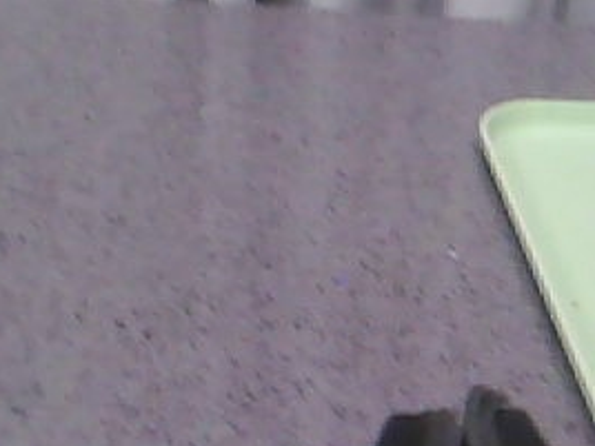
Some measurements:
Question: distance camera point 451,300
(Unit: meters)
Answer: 0.402m.

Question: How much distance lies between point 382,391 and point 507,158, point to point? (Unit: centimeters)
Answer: 17.6cm.

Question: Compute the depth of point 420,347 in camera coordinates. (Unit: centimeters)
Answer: 37.8cm.

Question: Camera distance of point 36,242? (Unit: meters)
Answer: 0.425m.

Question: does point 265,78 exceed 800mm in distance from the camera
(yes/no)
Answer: No.

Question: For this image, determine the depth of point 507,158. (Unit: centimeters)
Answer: 49.6cm.

